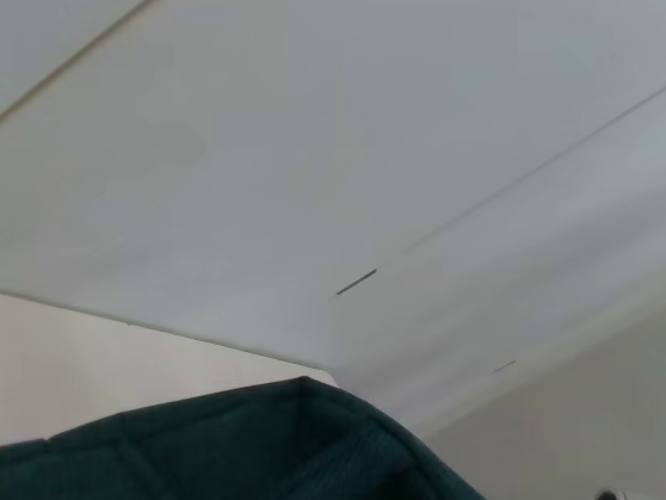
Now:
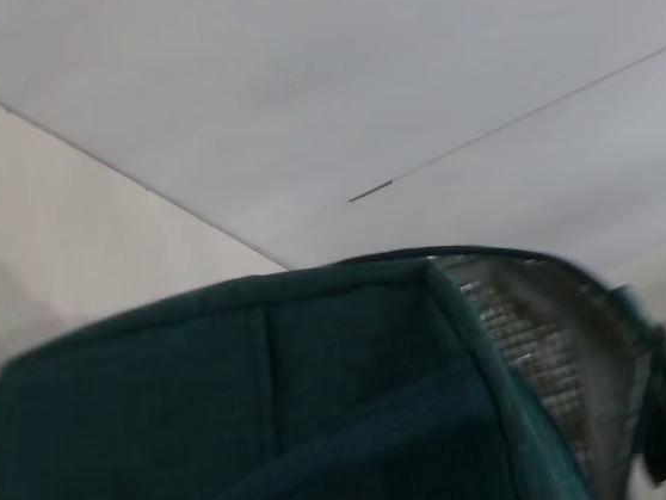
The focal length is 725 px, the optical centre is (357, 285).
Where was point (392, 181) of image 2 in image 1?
[376, 270]
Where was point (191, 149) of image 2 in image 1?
[165, 284]
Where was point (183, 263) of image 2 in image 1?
[172, 389]
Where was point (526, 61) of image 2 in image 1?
[485, 151]
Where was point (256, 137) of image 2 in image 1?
[227, 262]
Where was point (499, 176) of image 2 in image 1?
[484, 246]
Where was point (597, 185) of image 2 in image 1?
[588, 235]
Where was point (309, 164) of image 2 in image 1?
[287, 272]
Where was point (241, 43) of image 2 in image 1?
[193, 192]
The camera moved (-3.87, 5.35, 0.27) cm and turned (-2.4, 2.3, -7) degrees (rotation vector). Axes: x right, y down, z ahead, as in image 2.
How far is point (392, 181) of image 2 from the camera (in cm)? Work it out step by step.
Same point in image 1: (376, 270)
Lens distortion: small
With the camera's turn undone = (376, 270) rotated by (2.4, -2.3, 7) degrees = (351, 240)
Parallax in y = 240 - 181 = 59 px
Pixels from centre = 240 - 285 = -45 px
Depth = (focal length * move down - pixels from centre * move ahead) / parallax = (725 * 5.35 - (-45) * 0.27) / 59 = (3878.75 - (-12.15)) / 59 = 3890.9 / 59 = 65.9 cm
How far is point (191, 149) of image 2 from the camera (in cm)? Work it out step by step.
Same point in image 1: (165, 284)
Lens distortion: small
With the camera's turn undone = (165, 284) rotated by (2.4, -2.3, 7) degrees = (137, 228)
Parallax in y = 228 - 149 = 79 px
Pixels from centre = 228 - 285 = -57 px
Depth = (focal length * move down - pixels from centre * move ahead) / parallax = (725 * 5.35 - (-57) * 0.27) / 79 = (3878.75 - (-15.39)) / 79 = 3894.14 / 79 = 49.3 cm
